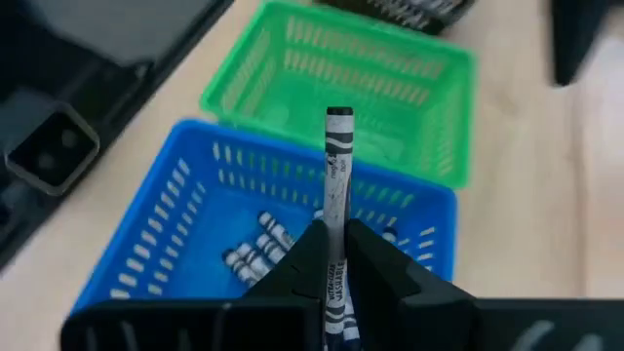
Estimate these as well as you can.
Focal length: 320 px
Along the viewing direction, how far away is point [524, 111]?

about 27.0 cm

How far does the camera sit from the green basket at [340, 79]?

about 25.8 cm

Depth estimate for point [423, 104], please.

about 25.2 cm

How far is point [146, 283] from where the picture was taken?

about 16.0 cm

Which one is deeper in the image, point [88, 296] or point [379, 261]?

point [88, 296]

